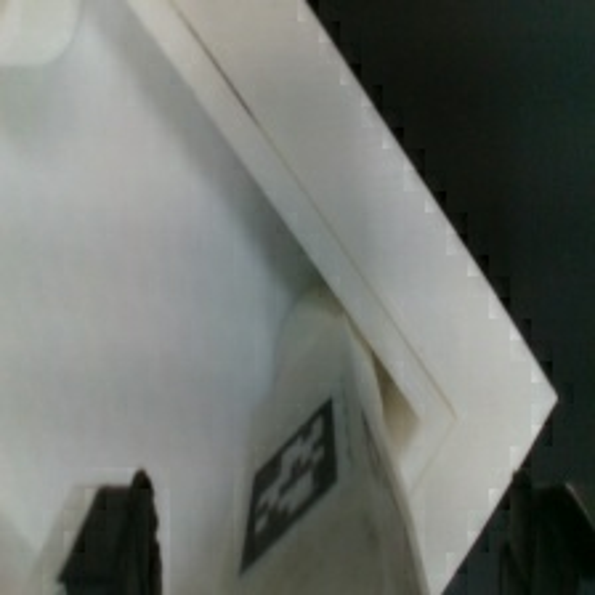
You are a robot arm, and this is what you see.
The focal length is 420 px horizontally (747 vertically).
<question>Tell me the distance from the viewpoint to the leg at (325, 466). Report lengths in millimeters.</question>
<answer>It's roughly 77 millimeters from the lens.</answer>
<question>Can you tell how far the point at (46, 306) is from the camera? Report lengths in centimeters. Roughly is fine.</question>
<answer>The point at (46, 306) sits about 14 centimeters away.</answer>
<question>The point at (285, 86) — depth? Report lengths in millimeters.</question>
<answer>I'd estimate 105 millimeters.</answer>
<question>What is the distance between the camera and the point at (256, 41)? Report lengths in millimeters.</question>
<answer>Around 103 millimeters.</answer>
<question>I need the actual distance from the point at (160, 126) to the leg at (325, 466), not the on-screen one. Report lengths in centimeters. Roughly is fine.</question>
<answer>Estimated: 9 centimeters.</answer>
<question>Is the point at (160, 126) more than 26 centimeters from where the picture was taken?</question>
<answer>no</answer>
